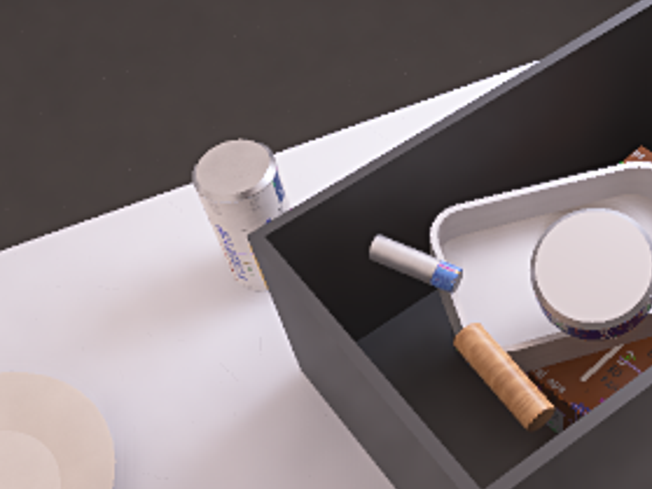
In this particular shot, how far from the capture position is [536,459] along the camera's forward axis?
23.06 inches

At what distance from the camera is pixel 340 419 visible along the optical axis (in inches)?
32.51

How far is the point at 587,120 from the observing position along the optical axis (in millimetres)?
853

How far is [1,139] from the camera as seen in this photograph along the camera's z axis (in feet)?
7.91

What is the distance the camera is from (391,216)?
79.1cm

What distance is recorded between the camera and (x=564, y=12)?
2.34m

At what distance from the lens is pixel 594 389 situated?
0.73 metres

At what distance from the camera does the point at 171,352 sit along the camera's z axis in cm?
89.9
